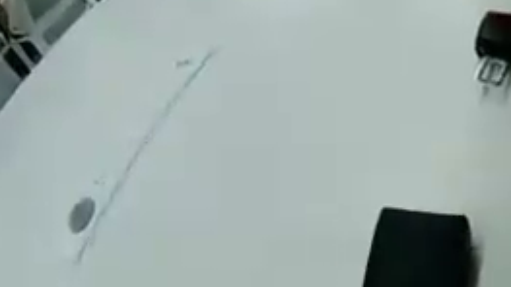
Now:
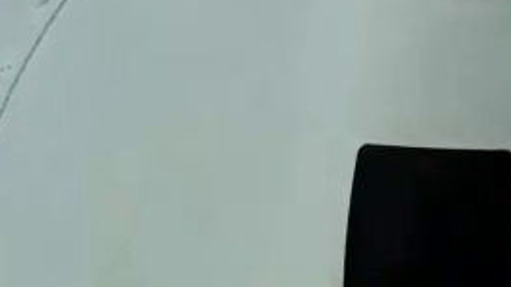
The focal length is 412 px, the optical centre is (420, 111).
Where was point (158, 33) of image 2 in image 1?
[276, 111]
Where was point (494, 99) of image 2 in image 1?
[488, 186]
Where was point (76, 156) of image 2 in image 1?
[210, 185]
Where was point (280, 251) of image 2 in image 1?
[338, 260]
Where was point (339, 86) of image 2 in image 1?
[392, 167]
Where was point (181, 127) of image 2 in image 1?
[288, 178]
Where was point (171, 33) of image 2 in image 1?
[286, 113]
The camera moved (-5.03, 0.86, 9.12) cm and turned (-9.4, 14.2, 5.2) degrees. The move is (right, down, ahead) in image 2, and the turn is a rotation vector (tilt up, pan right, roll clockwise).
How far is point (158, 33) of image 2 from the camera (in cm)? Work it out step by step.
Same point in image 1: (276, 111)
Lens distortion: too large to triangulate
Depth by eye ≈ 20.2 cm
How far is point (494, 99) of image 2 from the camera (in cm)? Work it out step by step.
Same point in image 1: (488, 186)
Lens distortion: small
With the camera's turn undone = (488, 186) rotated by (9.4, -14.2, -5.2) degrees = (388, 115)
Disparity in x = 388 - 494 = -106 px
Pixels from centre = 388 - 420 = -32 px
Depth = (focal length × move right - pixels from centre × move ahead) / disparity = (412 × (-5.03) - (-32) × 9.12) / (-106) = (-2072.36 - (-291.84)) / (-106) = -1780.52 / (-106) = 16.8 cm
